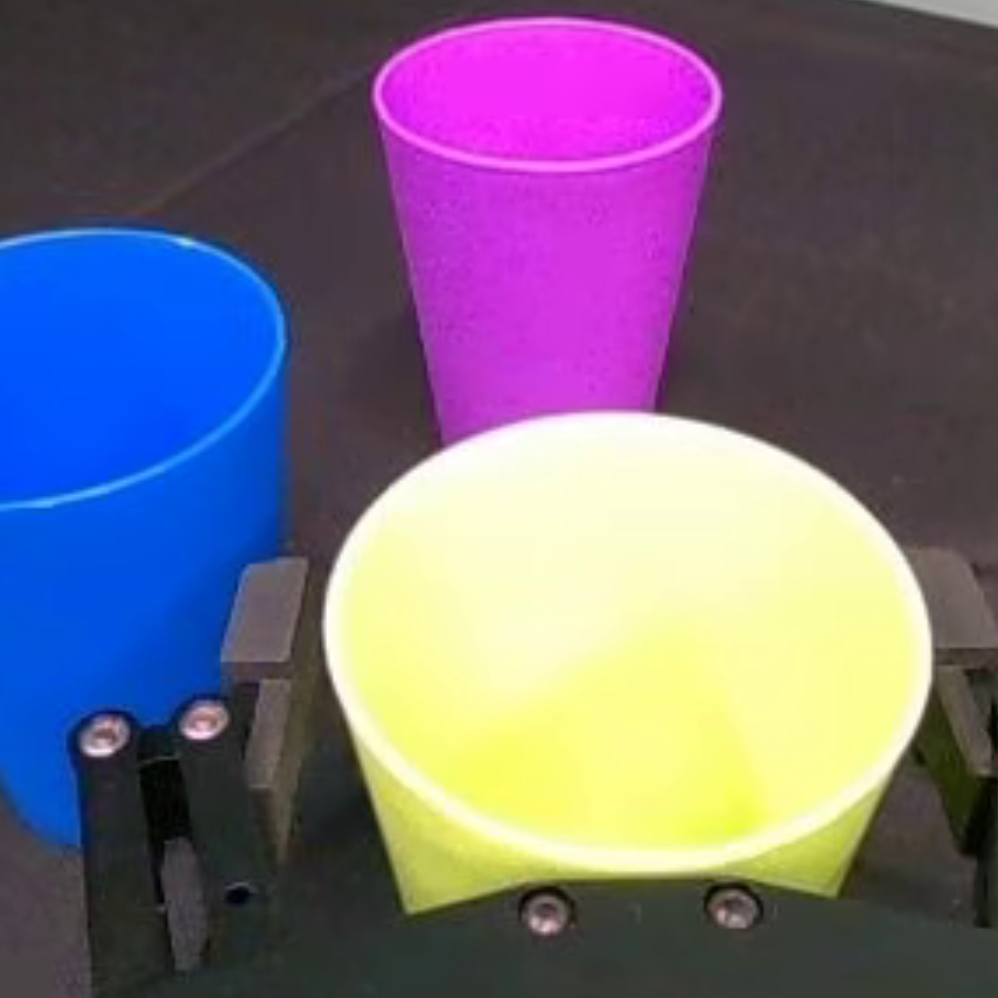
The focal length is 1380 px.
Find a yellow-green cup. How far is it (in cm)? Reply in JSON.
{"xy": [628, 649], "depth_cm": 18.9}
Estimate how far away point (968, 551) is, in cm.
26.7
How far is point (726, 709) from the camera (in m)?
0.186
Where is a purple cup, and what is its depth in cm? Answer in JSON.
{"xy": [576, 92], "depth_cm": 28.5}
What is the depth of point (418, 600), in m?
0.174
